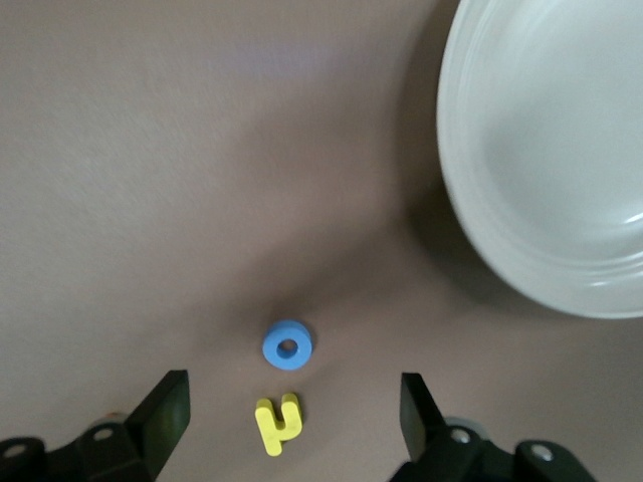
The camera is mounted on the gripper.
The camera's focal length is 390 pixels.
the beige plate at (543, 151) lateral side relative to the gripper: right
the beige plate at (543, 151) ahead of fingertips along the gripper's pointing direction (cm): 3.0
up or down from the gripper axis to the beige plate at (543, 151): up
